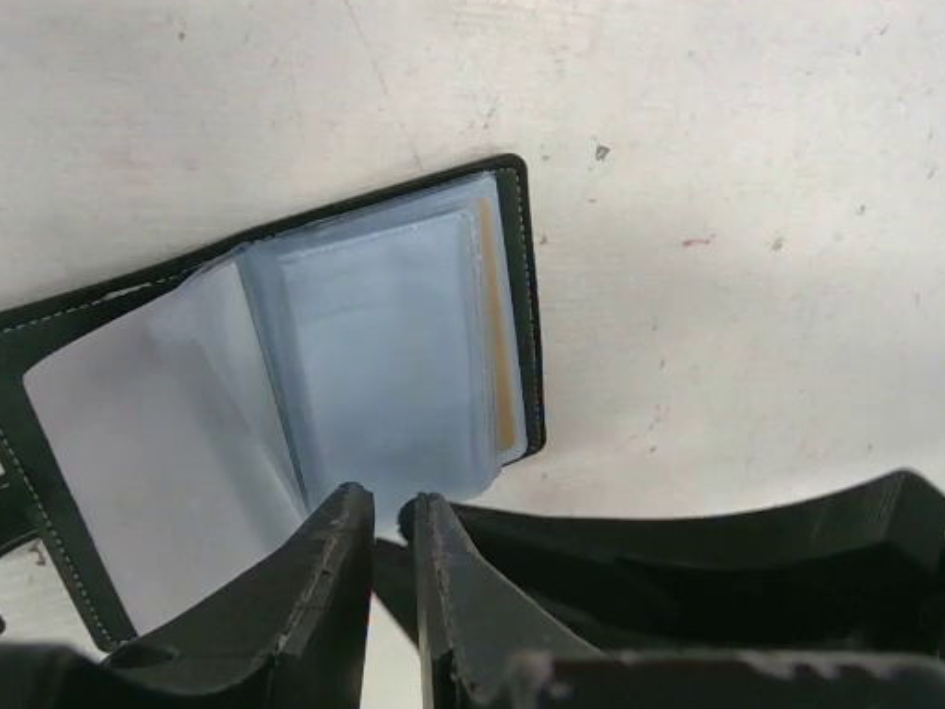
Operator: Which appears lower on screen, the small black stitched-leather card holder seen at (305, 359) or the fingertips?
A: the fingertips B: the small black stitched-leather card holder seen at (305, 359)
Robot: A: the fingertips
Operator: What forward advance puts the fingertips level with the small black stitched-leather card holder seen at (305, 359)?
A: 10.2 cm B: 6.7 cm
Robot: B: 6.7 cm
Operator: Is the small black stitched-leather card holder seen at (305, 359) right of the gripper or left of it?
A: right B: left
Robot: B: left
